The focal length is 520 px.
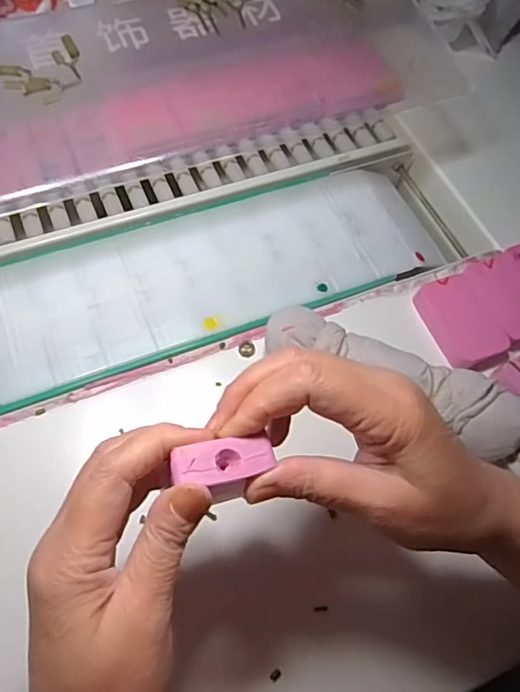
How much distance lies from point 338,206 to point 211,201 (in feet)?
0.37

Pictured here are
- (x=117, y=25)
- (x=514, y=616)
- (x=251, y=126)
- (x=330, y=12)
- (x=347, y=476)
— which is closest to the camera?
(x=347, y=476)

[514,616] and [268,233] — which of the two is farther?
[268,233]

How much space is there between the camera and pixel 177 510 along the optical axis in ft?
0.68

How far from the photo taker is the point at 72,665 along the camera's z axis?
0.18m

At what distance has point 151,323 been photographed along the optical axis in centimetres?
38.9

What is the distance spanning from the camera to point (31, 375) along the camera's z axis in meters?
0.36

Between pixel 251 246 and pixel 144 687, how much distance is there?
319 mm

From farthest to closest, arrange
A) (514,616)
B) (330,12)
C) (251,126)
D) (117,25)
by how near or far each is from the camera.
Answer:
(251,126)
(330,12)
(117,25)
(514,616)

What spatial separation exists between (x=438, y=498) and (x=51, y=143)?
0.41m

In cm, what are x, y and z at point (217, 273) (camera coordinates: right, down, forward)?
(-3.5, -5.9, 41.6)

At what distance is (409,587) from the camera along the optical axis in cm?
33.7

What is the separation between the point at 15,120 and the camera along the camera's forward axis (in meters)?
0.43

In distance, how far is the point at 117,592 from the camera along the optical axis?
0.20 meters

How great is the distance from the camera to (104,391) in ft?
1.22

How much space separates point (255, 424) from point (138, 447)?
1.94 inches

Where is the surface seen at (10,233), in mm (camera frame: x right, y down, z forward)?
(-211, -96, 418)

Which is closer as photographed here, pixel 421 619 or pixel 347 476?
pixel 347 476

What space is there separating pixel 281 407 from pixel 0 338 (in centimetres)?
25.1

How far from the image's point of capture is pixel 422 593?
1.099ft

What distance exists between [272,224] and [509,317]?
0.663ft

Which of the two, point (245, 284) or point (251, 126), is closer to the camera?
point (245, 284)

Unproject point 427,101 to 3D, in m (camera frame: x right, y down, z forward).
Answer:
(0.170, -0.253, 0.539)
